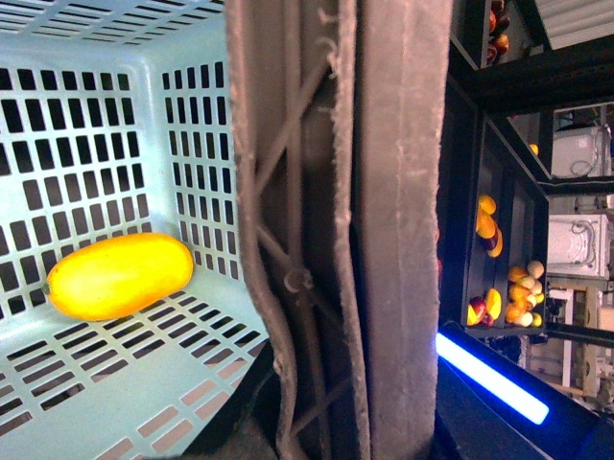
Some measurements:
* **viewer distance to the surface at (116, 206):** 32 cm
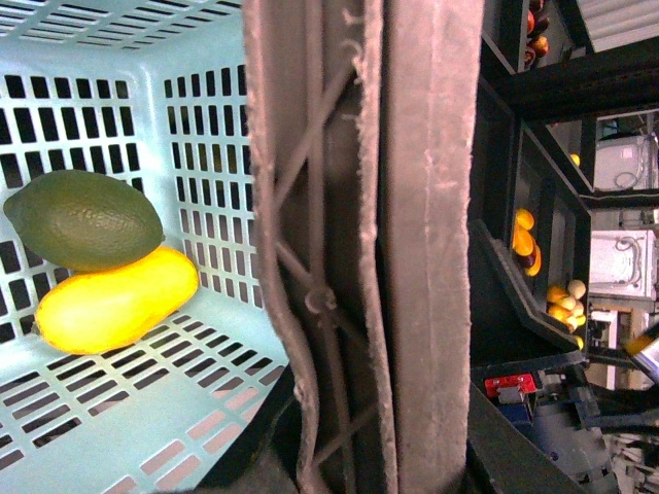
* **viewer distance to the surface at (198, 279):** 33 cm
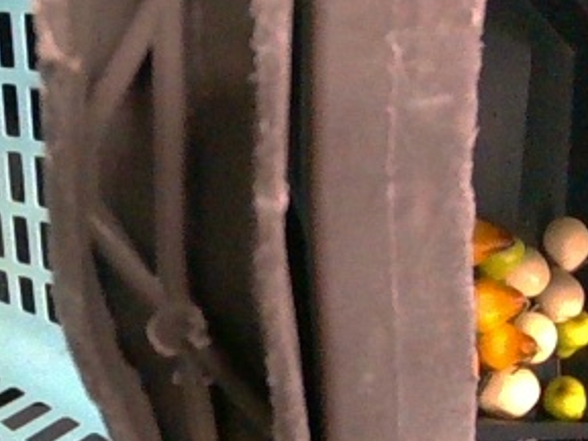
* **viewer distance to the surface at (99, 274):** 7 cm
